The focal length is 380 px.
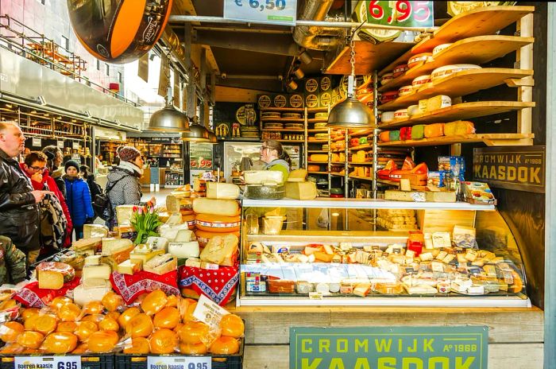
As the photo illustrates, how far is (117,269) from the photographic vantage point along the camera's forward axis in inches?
87.6

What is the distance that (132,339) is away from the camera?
6.14ft

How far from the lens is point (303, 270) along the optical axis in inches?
106

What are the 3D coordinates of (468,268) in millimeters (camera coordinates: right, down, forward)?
(1349, 594, 2662)

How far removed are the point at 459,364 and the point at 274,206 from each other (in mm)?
1569

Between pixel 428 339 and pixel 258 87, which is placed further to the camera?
pixel 258 87

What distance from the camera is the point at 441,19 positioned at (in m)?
3.99

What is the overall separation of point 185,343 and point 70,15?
1.86 m

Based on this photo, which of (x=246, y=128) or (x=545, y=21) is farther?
(x=246, y=128)

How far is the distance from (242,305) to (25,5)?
1315 cm

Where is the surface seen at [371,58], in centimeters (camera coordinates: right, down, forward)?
(116, -156, 465)

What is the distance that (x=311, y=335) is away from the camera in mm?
2379

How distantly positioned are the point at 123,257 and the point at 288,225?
4.79ft

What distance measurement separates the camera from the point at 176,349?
6.12ft

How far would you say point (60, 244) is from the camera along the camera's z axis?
490 centimetres

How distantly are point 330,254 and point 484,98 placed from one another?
79.2 inches

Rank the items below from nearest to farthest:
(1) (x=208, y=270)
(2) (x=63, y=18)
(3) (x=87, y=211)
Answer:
(1) (x=208, y=270), (3) (x=87, y=211), (2) (x=63, y=18)

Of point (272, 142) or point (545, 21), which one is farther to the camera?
point (272, 142)

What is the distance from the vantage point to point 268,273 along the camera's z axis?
2.57 meters

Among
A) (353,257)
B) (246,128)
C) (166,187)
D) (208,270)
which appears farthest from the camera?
(166,187)

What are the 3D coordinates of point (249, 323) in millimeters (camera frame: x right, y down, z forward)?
(-177, 871, 2357)

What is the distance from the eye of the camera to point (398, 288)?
2553 millimetres

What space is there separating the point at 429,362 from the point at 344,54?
3354 millimetres
